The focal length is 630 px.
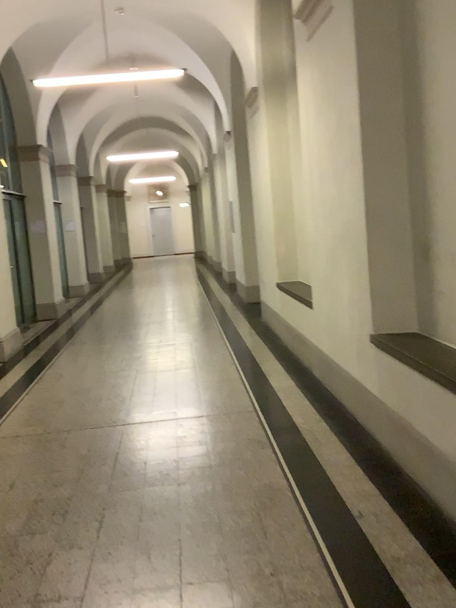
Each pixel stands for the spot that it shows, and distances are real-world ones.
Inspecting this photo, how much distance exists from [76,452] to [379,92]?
2998 millimetres

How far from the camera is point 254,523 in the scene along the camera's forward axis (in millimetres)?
3138

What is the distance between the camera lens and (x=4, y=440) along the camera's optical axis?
4.63 meters

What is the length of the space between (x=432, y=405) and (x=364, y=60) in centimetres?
203

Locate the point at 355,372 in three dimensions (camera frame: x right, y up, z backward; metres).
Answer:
(0.88, -0.47, -4.44)

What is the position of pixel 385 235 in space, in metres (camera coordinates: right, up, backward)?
(0.96, 0.42, -3.86)

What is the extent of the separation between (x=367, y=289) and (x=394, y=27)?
1558 millimetres

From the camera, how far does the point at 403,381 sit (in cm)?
353

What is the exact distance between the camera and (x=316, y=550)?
286cm

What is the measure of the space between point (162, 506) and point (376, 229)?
2.02 metres

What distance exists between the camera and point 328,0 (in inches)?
162

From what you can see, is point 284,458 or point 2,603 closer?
point 2,603

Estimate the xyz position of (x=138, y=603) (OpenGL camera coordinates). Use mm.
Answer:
(-352, -1175, -2553)

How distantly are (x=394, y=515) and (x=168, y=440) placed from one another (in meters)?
1.73

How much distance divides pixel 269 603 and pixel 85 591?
764 mm

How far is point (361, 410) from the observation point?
4.43 metres

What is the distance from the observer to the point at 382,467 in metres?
3.71

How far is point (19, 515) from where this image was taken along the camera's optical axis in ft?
11.2

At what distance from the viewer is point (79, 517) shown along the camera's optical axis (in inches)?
131
